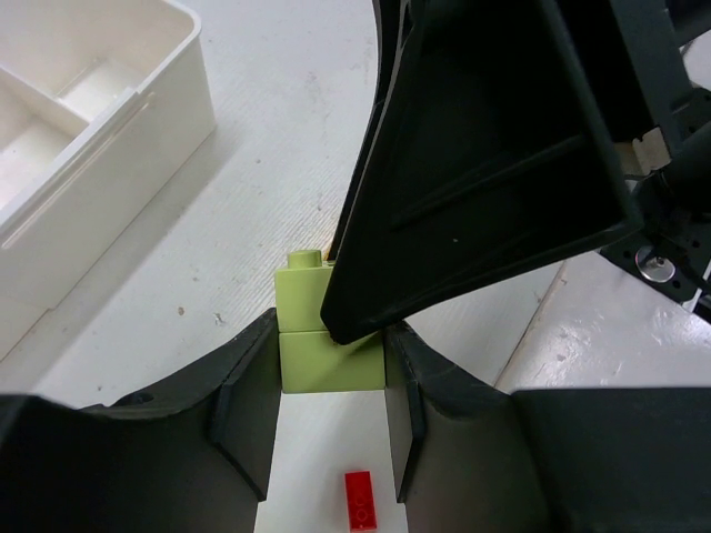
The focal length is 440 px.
pixel (2, 244) depth value (centimetres) ... 22
the green brick seen at (328, 360) depth value (centimetres) ... 13
pixel (67, 223) depth value (centimetres) ... 25
pixel (264, 343) depth value (centimetres) ... 11
pixel (406, 391) depth value (centimetres) ... 9
